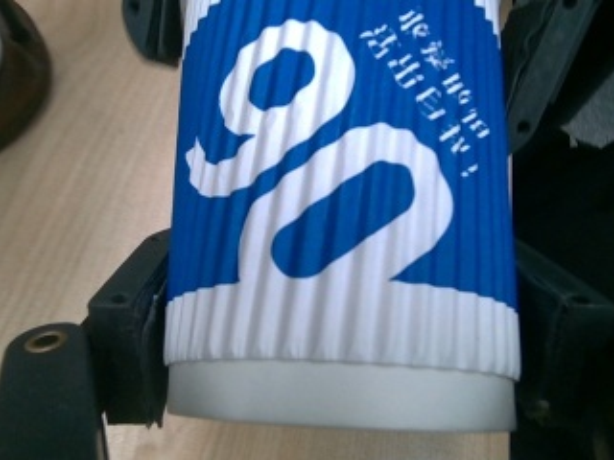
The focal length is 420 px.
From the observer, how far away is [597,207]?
0.743 ft

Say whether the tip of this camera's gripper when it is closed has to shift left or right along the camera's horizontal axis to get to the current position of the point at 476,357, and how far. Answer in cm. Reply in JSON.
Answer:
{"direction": "right", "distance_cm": 2.0}

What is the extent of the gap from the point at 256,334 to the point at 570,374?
0.050m

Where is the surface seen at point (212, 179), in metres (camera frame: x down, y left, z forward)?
(-0.007, 0.014, 0.061)

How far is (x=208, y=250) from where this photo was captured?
2.35 inches

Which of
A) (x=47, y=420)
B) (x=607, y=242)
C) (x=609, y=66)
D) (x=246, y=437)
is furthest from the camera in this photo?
(x=609, y=66)

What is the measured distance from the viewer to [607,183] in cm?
23.2

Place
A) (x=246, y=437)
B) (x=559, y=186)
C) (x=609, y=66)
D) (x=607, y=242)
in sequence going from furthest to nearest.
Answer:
(x=609, y=66)
(x=559, y=186)
(x=607, y=242)
(x=246, y=437)

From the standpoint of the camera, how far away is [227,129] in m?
0.060

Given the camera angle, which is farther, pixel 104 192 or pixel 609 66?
pixel 609 66

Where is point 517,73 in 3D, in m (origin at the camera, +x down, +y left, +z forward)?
(-0.037, -0.049, 0.100)

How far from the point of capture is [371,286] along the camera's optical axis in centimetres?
5.3

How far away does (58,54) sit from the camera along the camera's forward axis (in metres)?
0.198

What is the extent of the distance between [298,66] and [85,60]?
7.42 inches

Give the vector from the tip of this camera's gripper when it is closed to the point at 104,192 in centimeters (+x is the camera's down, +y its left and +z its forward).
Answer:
(-2.4, 9.1, 6.1)

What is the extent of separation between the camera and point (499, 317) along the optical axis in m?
0.060

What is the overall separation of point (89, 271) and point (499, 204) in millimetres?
154

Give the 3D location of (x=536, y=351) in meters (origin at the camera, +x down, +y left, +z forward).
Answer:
(0.020, -0.037, 0.070)

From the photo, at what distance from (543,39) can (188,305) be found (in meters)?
0.096

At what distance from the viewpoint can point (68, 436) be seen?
0.147 feet

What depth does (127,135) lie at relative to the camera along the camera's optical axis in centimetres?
18.8

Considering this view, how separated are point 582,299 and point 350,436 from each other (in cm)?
11.4

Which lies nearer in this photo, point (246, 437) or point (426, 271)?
point (426, 271)

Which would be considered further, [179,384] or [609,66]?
[609,66]

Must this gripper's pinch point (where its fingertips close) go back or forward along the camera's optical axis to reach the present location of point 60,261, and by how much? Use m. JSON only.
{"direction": "forward", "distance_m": 0.047}

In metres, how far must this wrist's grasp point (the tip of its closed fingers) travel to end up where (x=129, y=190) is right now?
0.106

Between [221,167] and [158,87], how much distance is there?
165 mm
